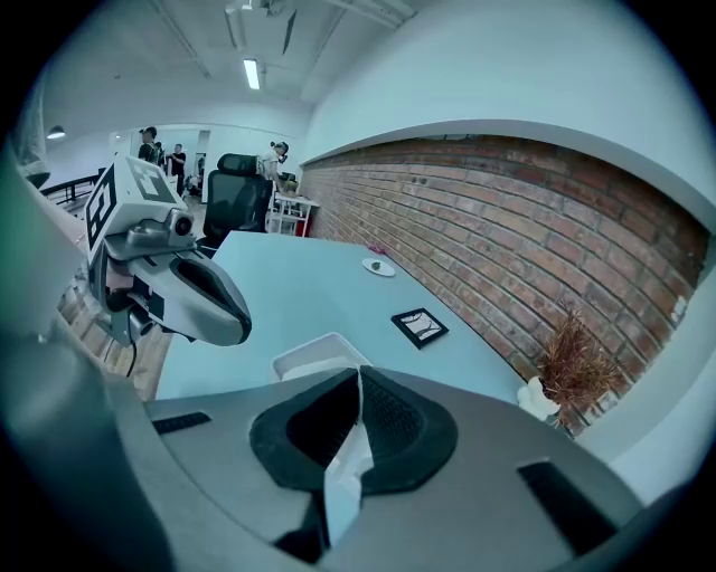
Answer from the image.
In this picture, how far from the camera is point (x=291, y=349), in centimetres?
29 cm, roughly.
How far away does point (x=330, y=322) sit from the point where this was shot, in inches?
It's about 15 in away.
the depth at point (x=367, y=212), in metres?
Estimated at 1.15 m.
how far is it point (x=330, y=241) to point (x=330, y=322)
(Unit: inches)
They're about 24 in apart.
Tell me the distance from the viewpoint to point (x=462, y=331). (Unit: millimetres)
I'd estimate 506 mm.
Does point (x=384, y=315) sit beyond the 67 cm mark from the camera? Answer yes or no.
no
